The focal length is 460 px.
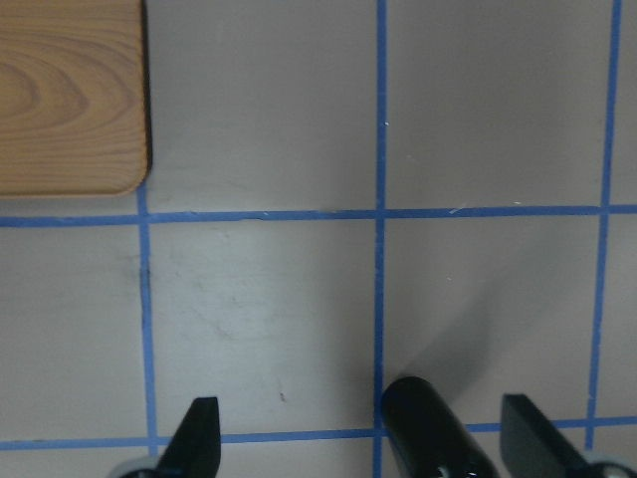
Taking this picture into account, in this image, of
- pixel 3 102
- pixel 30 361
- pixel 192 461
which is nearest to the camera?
pixel 192 461

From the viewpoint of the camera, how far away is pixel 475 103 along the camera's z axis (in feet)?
1.54

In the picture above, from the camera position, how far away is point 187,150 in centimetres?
45.9

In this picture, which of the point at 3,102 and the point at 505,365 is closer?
the point at 3,102

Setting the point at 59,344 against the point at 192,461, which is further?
the point at 59,344

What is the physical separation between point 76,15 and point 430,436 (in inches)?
19.81

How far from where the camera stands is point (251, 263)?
0.47 m

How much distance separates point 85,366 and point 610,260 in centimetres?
56.8

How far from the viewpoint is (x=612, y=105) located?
478 millimetres

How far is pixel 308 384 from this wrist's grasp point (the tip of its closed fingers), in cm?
34.6

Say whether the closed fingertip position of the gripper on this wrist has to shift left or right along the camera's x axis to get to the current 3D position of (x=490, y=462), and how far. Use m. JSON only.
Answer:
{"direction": "right", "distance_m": 0.119}

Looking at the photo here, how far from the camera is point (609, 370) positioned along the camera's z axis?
0.51 meters

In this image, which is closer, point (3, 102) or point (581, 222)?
point (3, 102)

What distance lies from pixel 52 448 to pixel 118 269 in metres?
0.21

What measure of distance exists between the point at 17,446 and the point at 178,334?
0.687ft

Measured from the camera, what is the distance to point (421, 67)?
1.521ft

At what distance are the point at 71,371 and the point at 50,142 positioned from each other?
23.3cm

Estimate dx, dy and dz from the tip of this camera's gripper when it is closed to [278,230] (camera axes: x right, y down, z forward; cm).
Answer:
(-5.8, -6.6, 31.2)

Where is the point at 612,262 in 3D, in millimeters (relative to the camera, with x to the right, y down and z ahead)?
(313, 26, 496)

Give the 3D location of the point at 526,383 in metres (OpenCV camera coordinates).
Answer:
(0.223, 0.160, 0.505)

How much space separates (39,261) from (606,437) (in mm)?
641

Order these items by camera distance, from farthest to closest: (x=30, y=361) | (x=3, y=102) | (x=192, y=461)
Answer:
(x=30, y=361)
(x=3, y=102)
(x=192, y=461)

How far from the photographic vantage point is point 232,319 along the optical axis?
18.87 inches

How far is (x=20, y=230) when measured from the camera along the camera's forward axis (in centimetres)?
45.8

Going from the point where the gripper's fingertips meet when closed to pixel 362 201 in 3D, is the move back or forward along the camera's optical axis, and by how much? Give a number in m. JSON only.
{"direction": "forward", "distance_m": 0.314}

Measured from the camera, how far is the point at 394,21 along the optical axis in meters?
0.46

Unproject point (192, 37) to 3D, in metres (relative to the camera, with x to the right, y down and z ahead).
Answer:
(-0.127, -0.196, 0.449)
